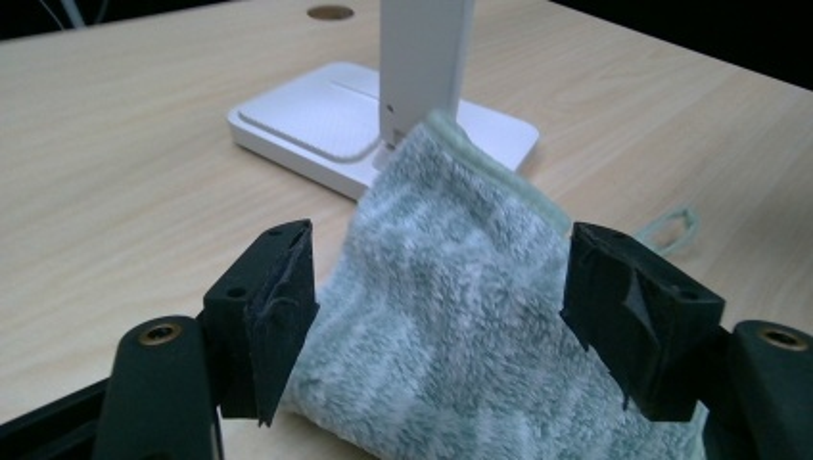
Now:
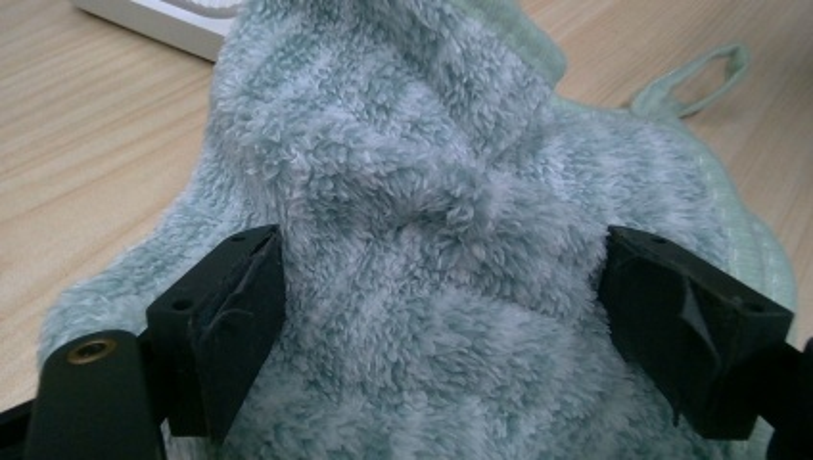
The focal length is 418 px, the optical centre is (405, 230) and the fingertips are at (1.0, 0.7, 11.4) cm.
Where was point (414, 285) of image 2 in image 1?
[483, 335]
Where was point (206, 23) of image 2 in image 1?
[332, 166]
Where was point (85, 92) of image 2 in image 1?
[245, 204]
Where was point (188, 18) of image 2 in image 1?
[321, 161]
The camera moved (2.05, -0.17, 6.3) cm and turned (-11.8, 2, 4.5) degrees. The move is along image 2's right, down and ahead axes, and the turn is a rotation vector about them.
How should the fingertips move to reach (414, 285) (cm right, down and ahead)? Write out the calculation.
Same point in image 1: (483, 335)
Lens distortion: small
With the camera's turn undone = (483, 335) rotated by (11.8, -2, -4.5) degrees = (470, 241)
Disparity in x = 470 - 414 = 56 px
Pixels from centre = 470 - 405 = 65 px
Depth = (focal length * move right - pixels from centre * move ahead) / disparity = (418 * 2.05 - 65 * 6.3) / 56 = (856.9 - 409.5) / 56 = 447.4 / 56 = 8.0 cm
Right of the camera = (x - centre x) * depth / focal length = (414 - 405) * 8.0 / 418 = 0.2 cm
Down from the camera = (y - centre y) * depth / focal length = (285 - 230) * 8.0 / 418 = 1.1 cm
Offset = (right, down, depth) - fingertips = (0.2, 1.1, 8.0) - (1.0, 0.7, 11.4) = (-0.8, 0.4, -3.4) cm
Between the fingers? maybe
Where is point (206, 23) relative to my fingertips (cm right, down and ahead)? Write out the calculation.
Same point in image 1: (332, 166)
Lens distortion: small
With the camera's turn undone = (332, 166) rotated by (11.8, -2, -4.5) degrees = (304, 80)
Disparity in x = 304 - 206 = 98 px
Pixels from centre = 304 - 405 = -101 px
Depth = (focal length * move right - pixels from centre * move ahead) / disparity = (418 * 2.05 - (-101) * 6.3) / 98 = (856.9 - (-636.3)) / 98 = 1493.2 / 98 = 15.2 cm
Right of the camera = (x - centre x) * depth / focal length = (206 - 405) * 15.2 / 418 = -7.2 cm
Down from the camera = (y - centre y) * depth / focal length = (23 - 230) * 15.2 / 418 = -7.5 cm
Offset = (right, down, depth) - fingertips = (-7.2, -7.5, 15.2) - (1.0, 0.7, 11.4) = (-8.2, -8.2, 3.8) cm
Between the fingers? no
